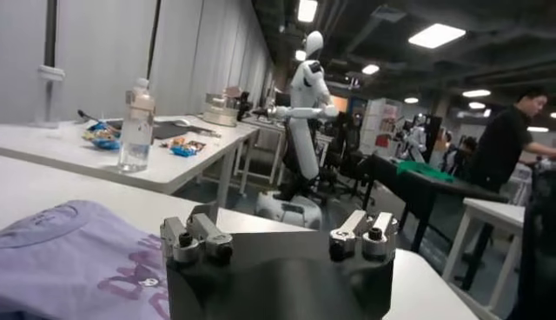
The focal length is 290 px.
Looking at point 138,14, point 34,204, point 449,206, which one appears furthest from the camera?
point 138,14

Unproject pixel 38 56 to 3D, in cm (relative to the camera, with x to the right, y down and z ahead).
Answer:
(-149.2, -65.3, 175.7)

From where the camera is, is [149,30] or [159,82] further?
[159,82]

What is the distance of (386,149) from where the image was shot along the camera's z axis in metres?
5.302

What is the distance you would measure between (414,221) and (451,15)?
4.053m

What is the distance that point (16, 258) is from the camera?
0.985 feet

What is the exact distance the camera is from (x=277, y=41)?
7.710 m

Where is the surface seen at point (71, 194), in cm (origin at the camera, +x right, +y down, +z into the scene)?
(-37.7, 5.6, 51.3)

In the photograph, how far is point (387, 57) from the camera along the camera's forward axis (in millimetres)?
7296

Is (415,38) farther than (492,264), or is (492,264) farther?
(415,38)

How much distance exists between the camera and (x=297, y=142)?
2265 millimetres

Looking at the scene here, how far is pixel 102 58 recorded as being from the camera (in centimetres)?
227.7

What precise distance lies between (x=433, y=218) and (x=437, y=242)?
3.919ft

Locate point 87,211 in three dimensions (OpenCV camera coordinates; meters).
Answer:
(-0.281, 0.070, 0.414)

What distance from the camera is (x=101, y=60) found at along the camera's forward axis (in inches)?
89.42

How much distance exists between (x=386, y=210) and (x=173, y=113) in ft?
10.042

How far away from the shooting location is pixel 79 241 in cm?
35.4

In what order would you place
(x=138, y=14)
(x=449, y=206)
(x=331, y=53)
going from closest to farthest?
(x=449, y=206) < (x=138, y=14) < (x=331, y=53)

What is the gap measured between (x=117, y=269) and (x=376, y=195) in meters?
4.313

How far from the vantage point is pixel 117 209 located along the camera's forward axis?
502 millimetres

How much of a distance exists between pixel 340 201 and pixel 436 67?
521.0cm

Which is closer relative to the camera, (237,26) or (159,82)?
(159,82)

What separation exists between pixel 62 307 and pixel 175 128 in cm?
132.9
